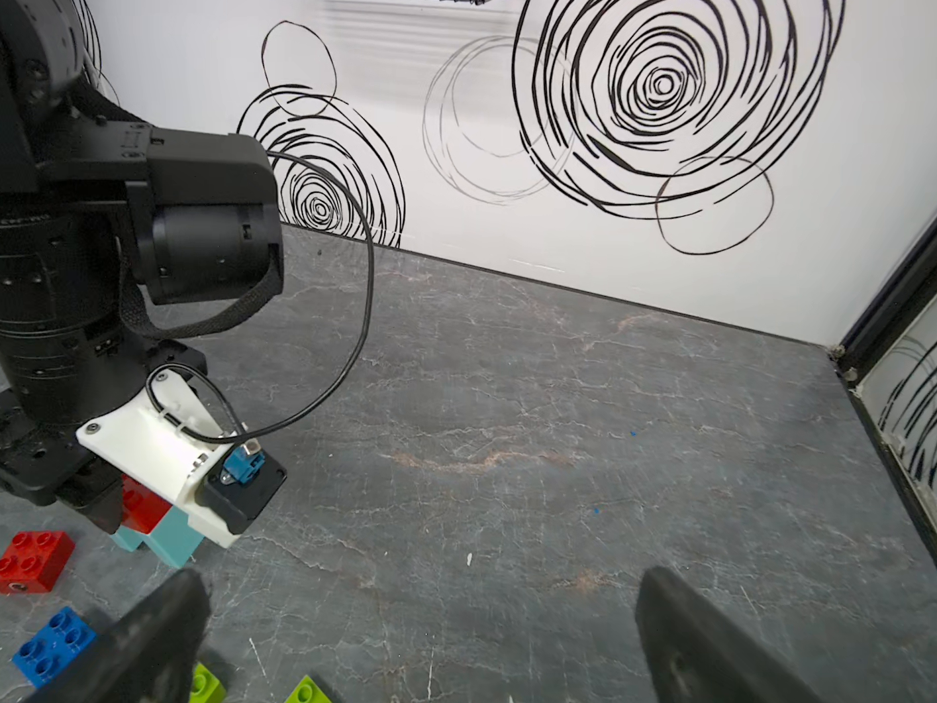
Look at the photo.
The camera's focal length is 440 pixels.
how far ahead of the gripper tips is the small lime-green studded plastic brick seen at x=312, y=700 along its axis
(Unit: centimeters) Answer in a sentence.

Depth-wise, along the approach, the small lime-green studded plastic brick seen at x=312, y=700 lies in front of the fingers by 7.7 cm.

Q: in the end effector's frame, how should the end effector translate to align with the small lime-green studded plastic brick seen at x=312, y=700 (centimeters)? Answer in a sentence.

The gripper is lined up with the small lime-green studded plastic brick seen at x=312, y=700 once it moves 6.7 cm left and 20.8 cm down.

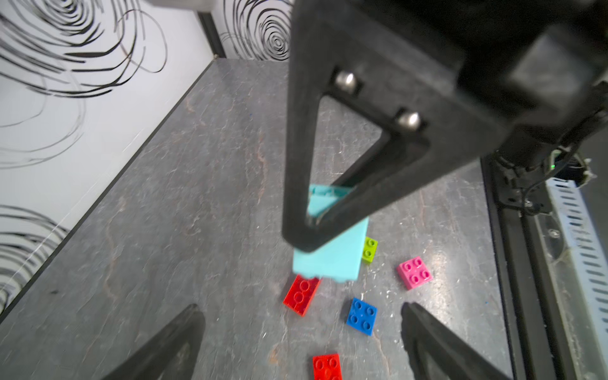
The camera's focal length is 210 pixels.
how far ahead of the gripper tips is the blue brick seen at x=362, y=314 along its axis
(Unit: centimeters) Answer in a sentence.

Depth-wise, along the approach, the blue brick seen at x=362, y=314 lies in front of the fingers by 11.3 cm.

Q: in the end effector's frame, how should the end effector translate to align with the light-blue lego brick seen at x=334, y=262 (centimeters)? Answer in a sentence.

The gripper is lined up with the light-blue lego brick seen at x=334, y=262 once it moves 1.5 cm right and 1.7 cm up.

